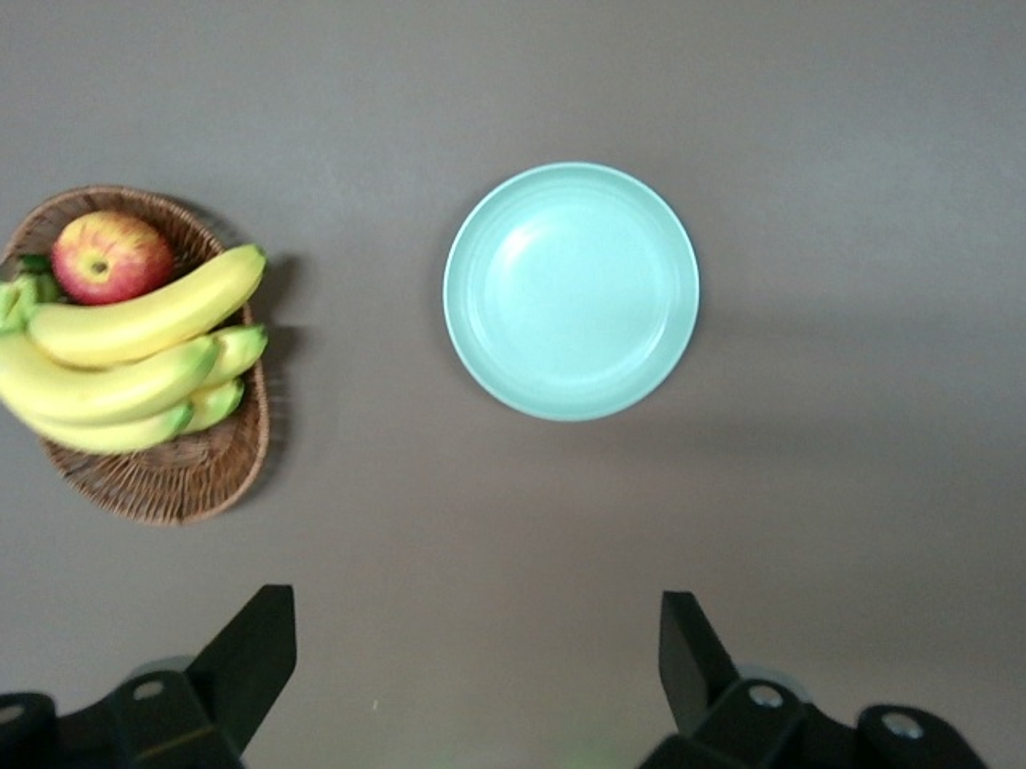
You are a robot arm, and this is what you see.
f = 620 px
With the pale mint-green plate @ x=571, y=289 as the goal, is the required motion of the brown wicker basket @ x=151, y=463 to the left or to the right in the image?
right
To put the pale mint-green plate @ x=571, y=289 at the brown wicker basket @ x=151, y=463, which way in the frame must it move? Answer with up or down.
down
